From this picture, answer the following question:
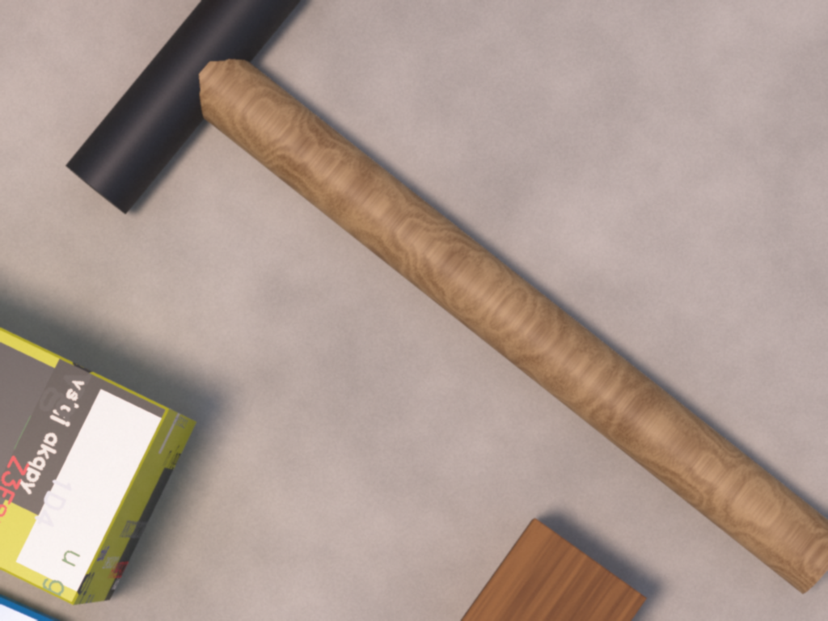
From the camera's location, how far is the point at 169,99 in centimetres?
77.8

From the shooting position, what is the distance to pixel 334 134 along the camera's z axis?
30.79 inches

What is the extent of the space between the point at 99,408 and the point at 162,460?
0.143 ft

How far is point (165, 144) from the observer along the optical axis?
2.564 ft

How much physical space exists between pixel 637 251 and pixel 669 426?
0.068 metres

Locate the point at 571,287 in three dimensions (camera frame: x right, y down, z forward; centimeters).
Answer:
(5.4, -0.8, 79.5)

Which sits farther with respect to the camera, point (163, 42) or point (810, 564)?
point (163, 42)

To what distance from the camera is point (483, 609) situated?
0.747m

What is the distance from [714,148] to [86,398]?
237mm

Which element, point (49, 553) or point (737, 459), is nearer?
point (49, 553)

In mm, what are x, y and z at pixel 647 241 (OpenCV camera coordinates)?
(81, -24, 796)

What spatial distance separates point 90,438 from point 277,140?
0.127 metres

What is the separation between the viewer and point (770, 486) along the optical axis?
0.764 meters

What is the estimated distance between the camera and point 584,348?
768mm

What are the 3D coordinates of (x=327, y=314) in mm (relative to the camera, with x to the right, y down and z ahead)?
(-30, 2, 796)

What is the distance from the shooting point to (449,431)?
790mm

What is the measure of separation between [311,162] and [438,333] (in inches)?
2.93

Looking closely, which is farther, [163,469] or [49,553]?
[163,469]

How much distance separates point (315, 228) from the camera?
2.621 feet

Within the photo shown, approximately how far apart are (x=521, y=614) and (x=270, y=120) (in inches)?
7.30

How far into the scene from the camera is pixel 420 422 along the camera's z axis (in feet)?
2.595
